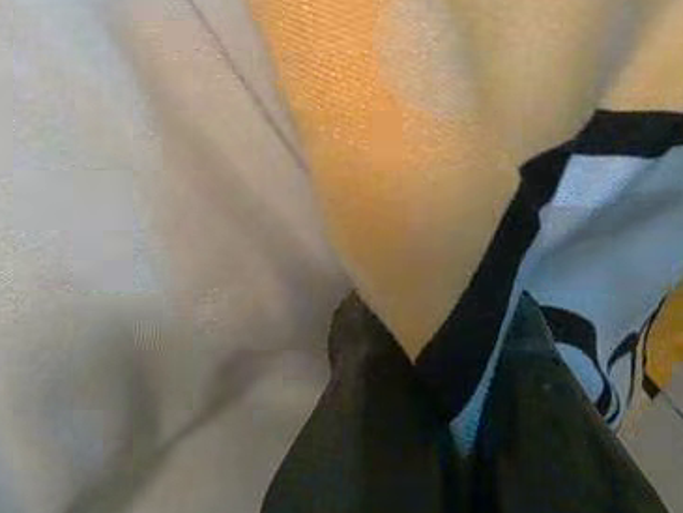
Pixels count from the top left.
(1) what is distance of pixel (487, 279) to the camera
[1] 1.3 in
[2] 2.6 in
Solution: 2
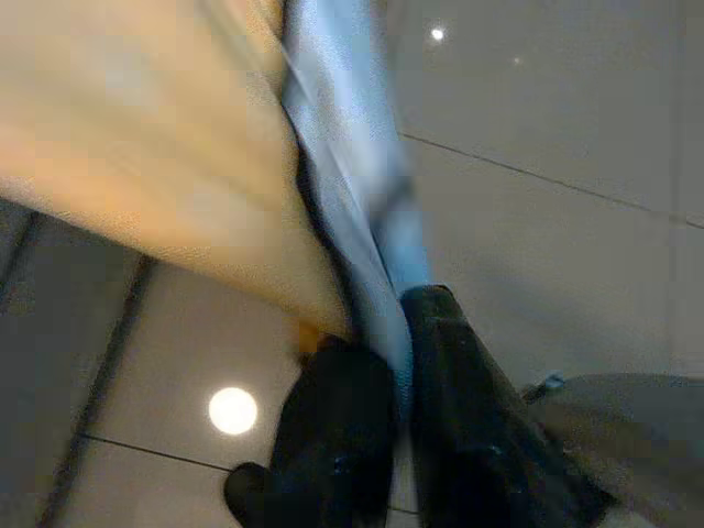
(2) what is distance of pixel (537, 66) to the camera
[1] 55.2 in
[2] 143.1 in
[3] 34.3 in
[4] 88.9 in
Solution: 3
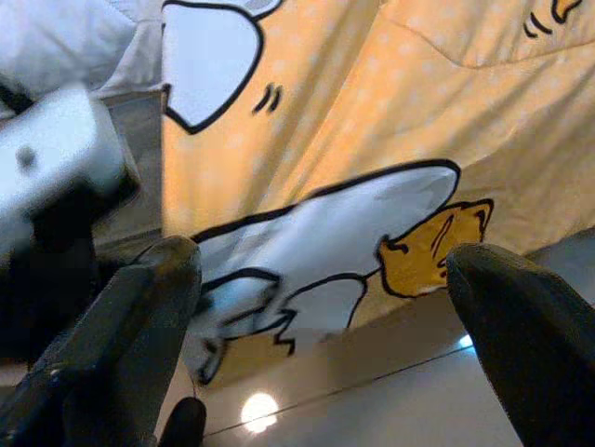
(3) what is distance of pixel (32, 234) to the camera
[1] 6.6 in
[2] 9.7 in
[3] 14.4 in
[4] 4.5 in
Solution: 4
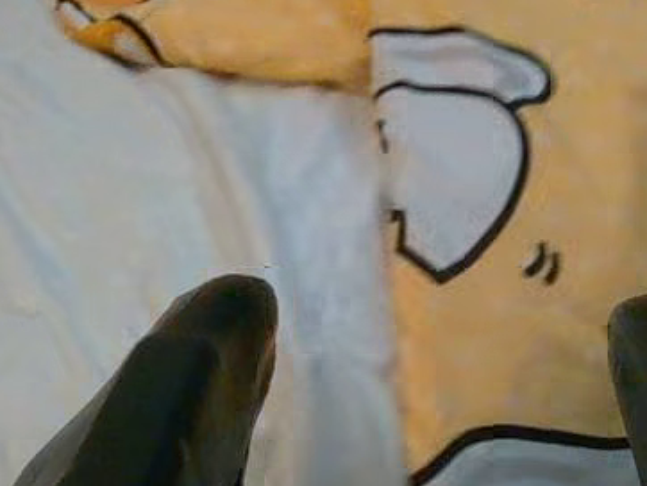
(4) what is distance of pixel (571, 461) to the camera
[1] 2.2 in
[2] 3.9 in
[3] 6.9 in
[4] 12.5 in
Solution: 4
